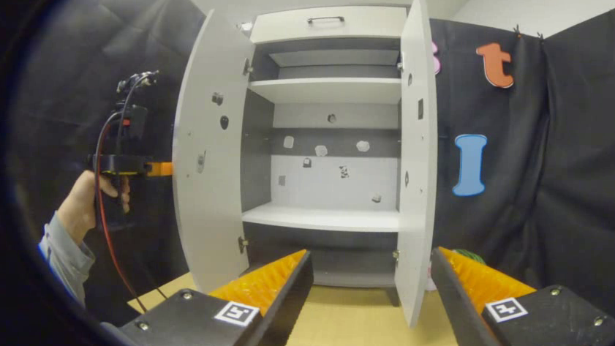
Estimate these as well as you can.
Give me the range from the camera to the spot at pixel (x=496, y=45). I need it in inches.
I'd estimate 27.6 in.

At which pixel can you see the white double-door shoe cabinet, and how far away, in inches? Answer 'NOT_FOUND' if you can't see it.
(x=332, y=107), 35.9 in

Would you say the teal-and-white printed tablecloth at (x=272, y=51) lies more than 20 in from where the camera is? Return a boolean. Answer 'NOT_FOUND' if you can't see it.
NOT_FOUND

